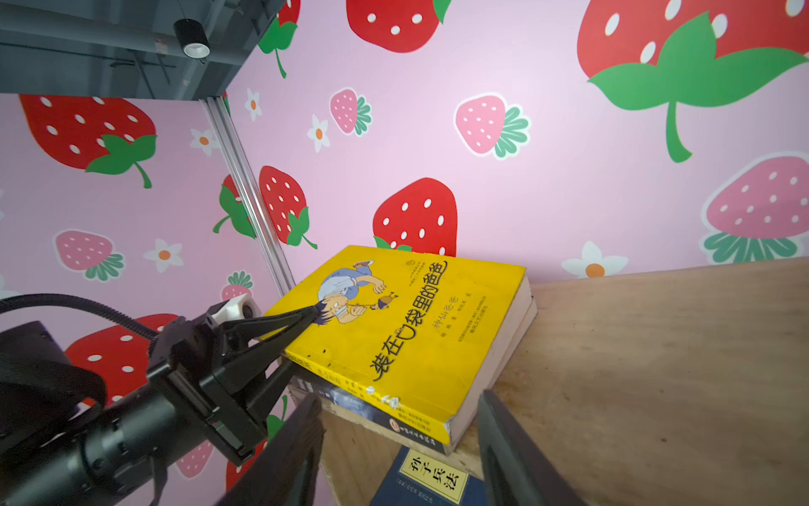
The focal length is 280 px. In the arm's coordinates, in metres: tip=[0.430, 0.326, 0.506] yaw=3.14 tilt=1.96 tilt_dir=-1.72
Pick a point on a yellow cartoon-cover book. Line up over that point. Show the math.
Yellow cartoon-cover book: pixel (395, 334)
Spot straight below the gripper: below the picture
Error right in the picture ≈ -0.006 m
Error up in the picture ≈ 0.110 m
Picture right, in the arm's axes = (cos(yaw), sin(yaw)) = (cos(3.14), sin(3.14)) = (-1.000, 0.002)
Picture up, in the arm's axes = (-sin(yaw), cos(yaw)) = (-0.002, -1.000)
Move = error right × picture right + error up × picture up = -0.006 × (-1.000, 0.002) + 0.110 × (-0.002, -1.000) = (0.006, -0.110) m
Target = tip + move = (0.430, 0.326) + (0.006, -0.110) = (0.436, 0.216) m
Distance to move = √(0.006² + (-0.110)²) = 0.110 m
Lined up already (within 0.02 m)? 0.110 ≥ 0.02, so no
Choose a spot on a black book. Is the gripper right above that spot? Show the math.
Black book: pixel (350, 403)
Spot straight below the gripper: below the picture
Error right in the picture ≈ -0.048 m
Error up in the picture ≈ 0.099 m
Picture right, in the arm's axes = (cos(yaw), sin(yaw)) = (cos(3.14), sin(3.14)) = (-1.000, 0.002)
Picture up, in the arm's axes = (-sin(yaw), cos(yaw)) = (-0.002, -1.000)
Move = error right × picture right + error up × picture up = -0.048 × (-1.000, 0.002) + 0.099 × (-0.002, -1.000) = (0.048, -0.099) m
Target = tip + move = (0.430, 0.326) + (0.048, -0.099) = (0.478, 0.227) m
Distance to move = √(0.048² + (-0.099)²) = 0.110 m
Lined up (within 0.02 m)? 0.110 ≥ 0.02, so no
